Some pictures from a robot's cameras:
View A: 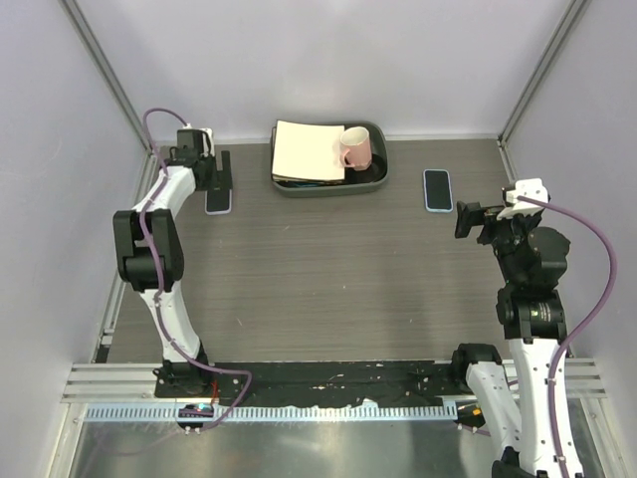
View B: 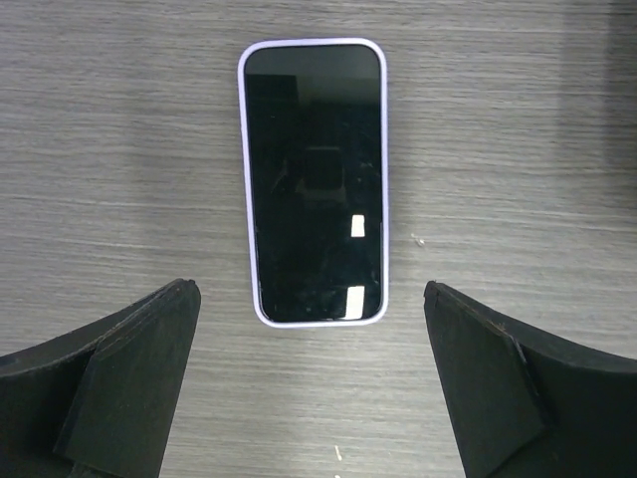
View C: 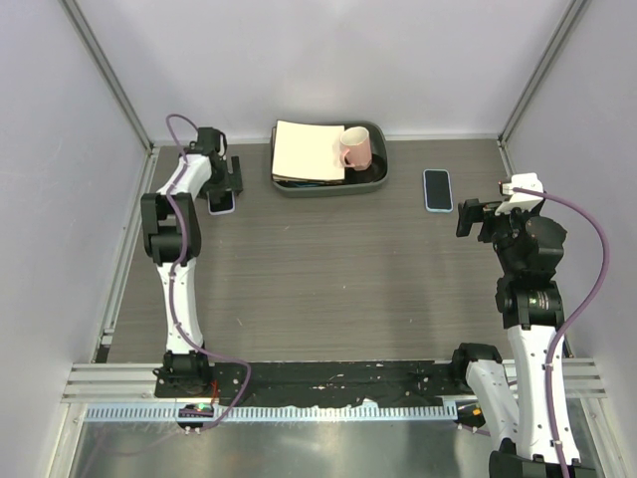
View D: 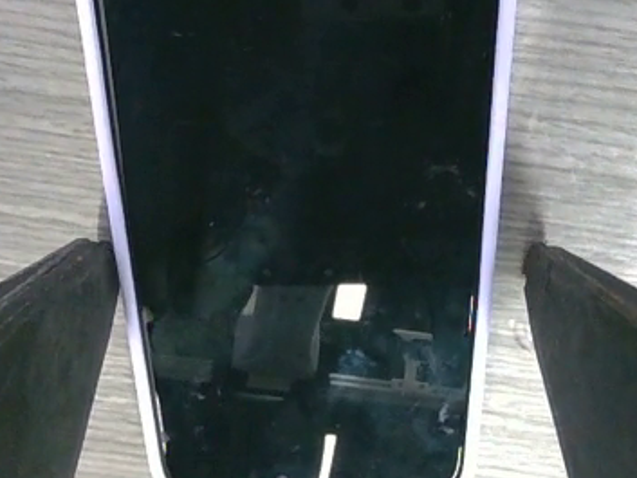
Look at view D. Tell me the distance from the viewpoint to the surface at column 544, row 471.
7.1 inches

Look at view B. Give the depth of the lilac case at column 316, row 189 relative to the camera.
8.3 inches

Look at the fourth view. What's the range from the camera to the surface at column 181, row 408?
6.5 inches

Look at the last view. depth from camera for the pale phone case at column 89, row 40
5.0 inches

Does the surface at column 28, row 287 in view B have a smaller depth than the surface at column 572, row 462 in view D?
no

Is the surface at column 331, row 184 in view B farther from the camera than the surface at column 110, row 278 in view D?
yes

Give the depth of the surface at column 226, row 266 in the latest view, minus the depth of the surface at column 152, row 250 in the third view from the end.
-3.1 inches

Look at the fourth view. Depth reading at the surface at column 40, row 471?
4.5 inches

